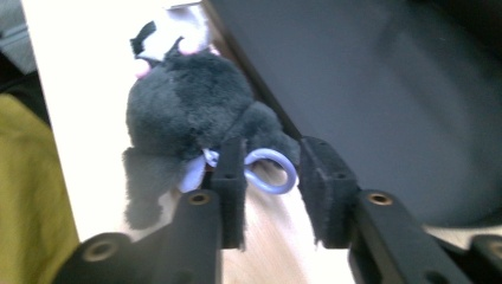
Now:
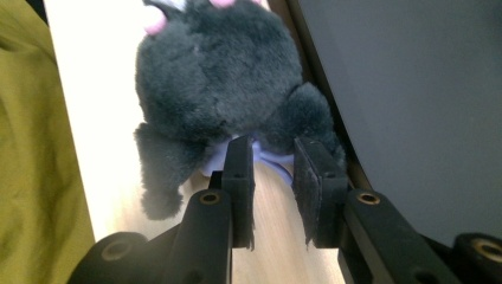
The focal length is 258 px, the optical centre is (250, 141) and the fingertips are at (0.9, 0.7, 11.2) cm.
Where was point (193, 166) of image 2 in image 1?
[171, 175]
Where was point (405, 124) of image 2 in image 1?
[342, 125]
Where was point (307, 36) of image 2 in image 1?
[256, 73]
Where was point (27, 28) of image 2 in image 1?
[14, 119]
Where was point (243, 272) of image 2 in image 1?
[234, 274]
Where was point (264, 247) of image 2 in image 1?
[255, 250]
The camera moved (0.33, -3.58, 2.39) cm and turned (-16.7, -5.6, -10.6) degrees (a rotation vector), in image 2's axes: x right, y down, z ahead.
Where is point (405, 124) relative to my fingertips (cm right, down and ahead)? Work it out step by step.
Same point in image 1: (342, 125)
Lens distortion: small
Without the rotation = (342, 125) rotated by (16.7, 5.6, 10.6) degrees = (386, 66)
Parallax in y = 66 - 124 = -58 px
Pixels from centre = 66 - 141 = -75 px
Depth = (focal length × move down - pixels from centre × move ahead) / parallax = (258 × (-3.58) - (-75) × 2.39) / (-58) = (-923.64 - (-179.25)) / (-58) = -744.39 / (-58) = 12.8 cm
Right of the camera = (x - centre x) × depth / focal length = (405 - 250) × 12.8 / 258 = 7.7 cm
Down from the camera = (y - centre y) × depth / focal length = (124 - 141) × 12.8 / 258 = -0.8 cm
Offset = (right, down, depth) - fingertips = (7.7, -0.8, 12.8) - (0.9, 0.7, 11.2) = (6.8, -1.5, 1.6) cm
Between the fingers? no
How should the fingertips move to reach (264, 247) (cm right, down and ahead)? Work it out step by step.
Same point in image 1: (255, 250)
Lens distortion: small
Without the rotation = (255, 250) rotated by (16.7, 5.6, 10.6) degrees = (267, 171)
Parallax in y = 171 - 247 = -76 px
Pixels from centre = 171 - 141 = 30 px
Depth = (focal length × move down - pixels from centre × move ahead) / parallax = (258 × (-3.58) - 30 × 2.39) / (-76) = (-923.64 - 71.7) / (-76) = -995.34 / (-76) = 13.1 cm
Right of the camera = (x - centre x) × depth / focal length = (264 - 250) × 13.1 / 258 = 0.7 cm
Down from the camera = (y - centre y) × depth / focal length = (247 - 141) × 13.1 / 258 = 5.4 cm
Offset = (right, down, depth) - fingertips = (0.7, 5.4, 13.1) - (0.9, 0.7, 11.2) = (-0.2, 4.7, 1.9) cm
Between the fingers? no
